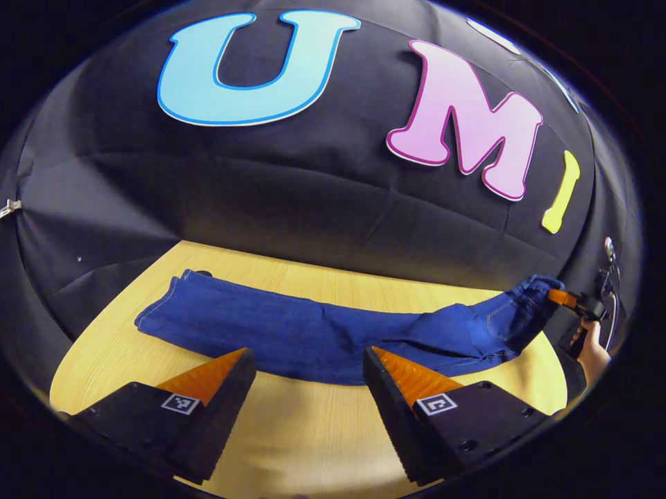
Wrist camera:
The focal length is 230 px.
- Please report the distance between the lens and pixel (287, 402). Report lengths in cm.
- 23.3 cm
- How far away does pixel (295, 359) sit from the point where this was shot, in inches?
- 11.9 in
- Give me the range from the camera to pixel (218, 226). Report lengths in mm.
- 447 mm
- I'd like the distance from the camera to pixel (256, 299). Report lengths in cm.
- 40.0 cm
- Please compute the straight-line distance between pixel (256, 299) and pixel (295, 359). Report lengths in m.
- 0.158 m
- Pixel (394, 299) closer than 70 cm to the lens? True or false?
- true
